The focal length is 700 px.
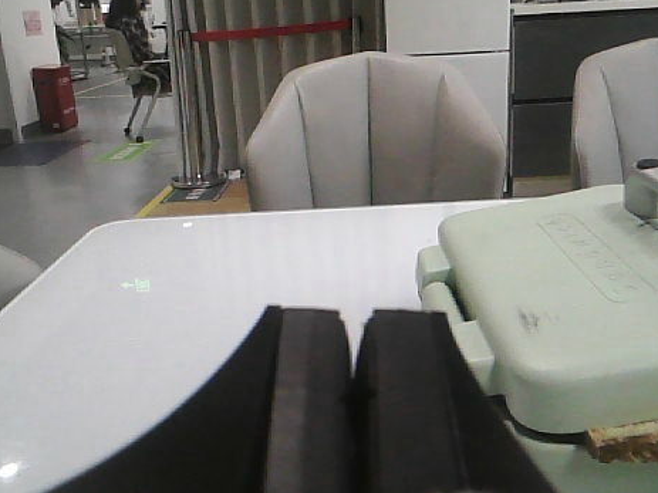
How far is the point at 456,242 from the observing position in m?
0.51

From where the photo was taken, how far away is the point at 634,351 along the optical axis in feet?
1.11

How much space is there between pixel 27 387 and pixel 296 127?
0.88 metres

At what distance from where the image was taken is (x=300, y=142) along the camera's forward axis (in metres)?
1.36

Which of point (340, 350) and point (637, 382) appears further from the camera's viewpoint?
point (637, 382)

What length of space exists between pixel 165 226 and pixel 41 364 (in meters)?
0.35

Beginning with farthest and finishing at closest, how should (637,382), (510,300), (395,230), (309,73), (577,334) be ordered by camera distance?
(309,73), (395,230), (510,300), (577,334), (637,382)

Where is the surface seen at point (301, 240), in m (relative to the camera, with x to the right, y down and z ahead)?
(-0.032, -0.007, 0.836)

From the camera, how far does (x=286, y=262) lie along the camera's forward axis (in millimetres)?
775

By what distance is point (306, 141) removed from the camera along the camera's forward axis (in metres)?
1.37

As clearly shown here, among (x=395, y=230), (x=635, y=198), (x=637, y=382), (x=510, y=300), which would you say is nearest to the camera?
(x=637, y=382)

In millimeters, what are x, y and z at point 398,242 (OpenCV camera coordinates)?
(81, -5, 809)

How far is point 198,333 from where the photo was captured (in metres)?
0.63

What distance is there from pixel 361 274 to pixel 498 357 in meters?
0.36

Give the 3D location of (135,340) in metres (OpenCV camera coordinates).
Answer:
(-0.168, 0.081, 0.624)

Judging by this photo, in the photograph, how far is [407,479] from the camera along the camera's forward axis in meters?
0.07

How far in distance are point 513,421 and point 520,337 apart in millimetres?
43

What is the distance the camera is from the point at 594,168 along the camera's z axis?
1266mm

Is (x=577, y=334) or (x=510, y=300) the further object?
(x=510, y=300)

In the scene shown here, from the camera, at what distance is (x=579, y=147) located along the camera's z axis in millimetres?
1264

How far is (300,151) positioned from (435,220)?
1.794 ft
